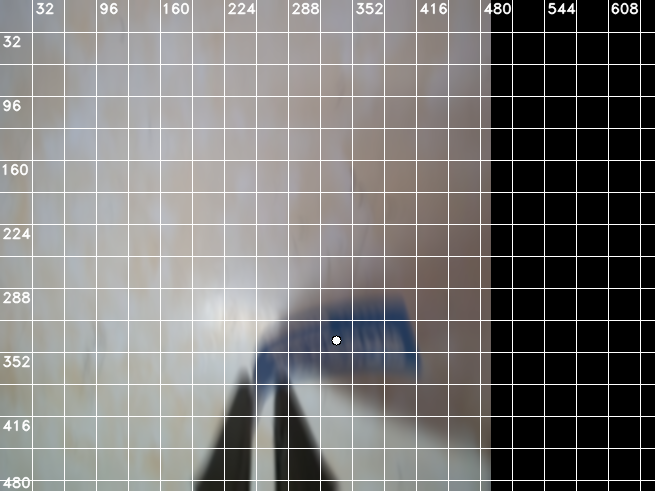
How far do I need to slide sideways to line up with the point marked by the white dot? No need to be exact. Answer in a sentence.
The left-right offset of the point marked by the white dot with respect to the end effector is 1 inch to the right.
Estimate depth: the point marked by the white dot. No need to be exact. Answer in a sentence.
The point marked by the white dot has a depth from the camera of 4 inches.
